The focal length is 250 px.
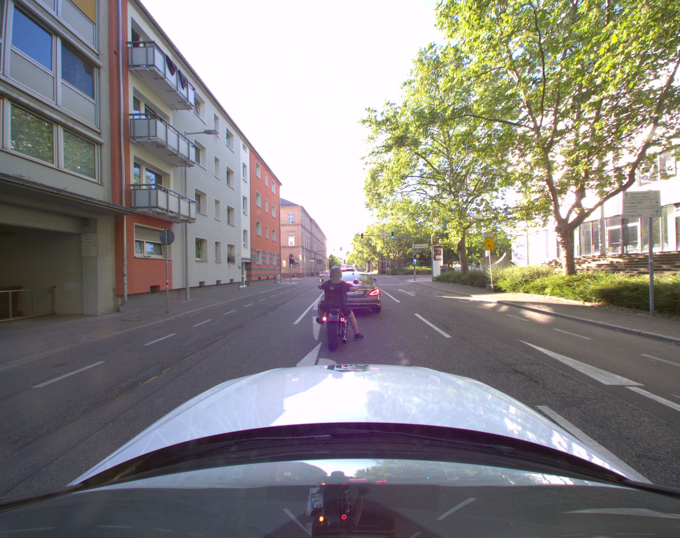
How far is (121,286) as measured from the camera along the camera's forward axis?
31.3 feet

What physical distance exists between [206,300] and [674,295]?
17.5m

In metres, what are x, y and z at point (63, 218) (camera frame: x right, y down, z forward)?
(-9.18, -1.59, 8.32)

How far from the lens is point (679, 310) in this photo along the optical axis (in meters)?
6.84

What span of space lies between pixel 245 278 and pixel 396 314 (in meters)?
17.0

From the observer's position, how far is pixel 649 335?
5.72m

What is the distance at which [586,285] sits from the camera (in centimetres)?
987

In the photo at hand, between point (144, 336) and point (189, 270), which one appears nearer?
point (144, 336)

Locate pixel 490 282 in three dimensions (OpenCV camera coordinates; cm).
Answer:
(899, 90, 1563)

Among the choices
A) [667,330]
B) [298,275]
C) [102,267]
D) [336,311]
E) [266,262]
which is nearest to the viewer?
[336,311]

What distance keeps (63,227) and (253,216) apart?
1492 cm

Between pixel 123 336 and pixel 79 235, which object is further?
pixel 79 235

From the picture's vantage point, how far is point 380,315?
8157 millimetres

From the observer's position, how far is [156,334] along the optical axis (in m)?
6.77

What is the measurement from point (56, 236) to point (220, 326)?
7430 millimetres

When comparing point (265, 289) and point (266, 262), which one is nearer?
point (265, 289)

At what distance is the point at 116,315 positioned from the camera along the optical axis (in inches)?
354

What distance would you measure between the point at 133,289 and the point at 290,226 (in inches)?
1560

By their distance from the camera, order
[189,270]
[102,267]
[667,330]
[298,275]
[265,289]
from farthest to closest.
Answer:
1. [298,275]
2. [265,289]
3. [189,270]
4. [102,267]
5. [667,330]

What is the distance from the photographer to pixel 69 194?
7034 mm

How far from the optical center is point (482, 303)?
11.2 m

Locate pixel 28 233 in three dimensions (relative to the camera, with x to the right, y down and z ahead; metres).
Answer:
(-11.32, -1.20, 9.10)

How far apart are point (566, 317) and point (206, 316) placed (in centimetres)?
1186
